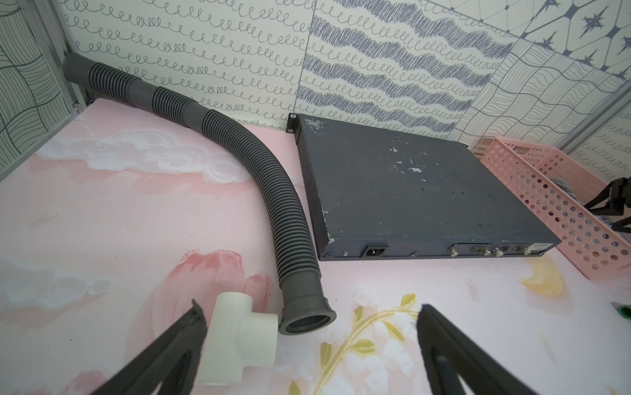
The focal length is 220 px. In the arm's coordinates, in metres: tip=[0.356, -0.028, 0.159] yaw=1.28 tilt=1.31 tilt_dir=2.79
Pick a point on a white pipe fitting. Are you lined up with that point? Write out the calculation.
White pipe fitting: at (242, 336)
Where the gripper would land if lowered vertically: (271, 386)
Gap right in the image ≈ -0.032 m
Gap up in the image ≈ 0.024 m
Image right, in the arm's axes = (cos(yaw), sin(yaw)) = (cos(1.28), sin(1.28)) = (0.287, 0.958)
Image up, in the arm's axes = (-sin(yaw), cos(yaw)) = (-0.958, 0.287)
Move = gap right · image right + gap up · image up = -0.032 · (0.287, 0.958) + 0.024 · (-0.958, 0.287) = (-0.032, -0.024) m
Goal = tip + move = (0.356, -0.028) + (-0.032, -0.024) = (0.324, -0.052) m
Length of the move = √((-0.032)² + (-0.024)²) = 0.040 m
Lined up (within 0.02 m)? 0.040 ≥ 0.02, so no
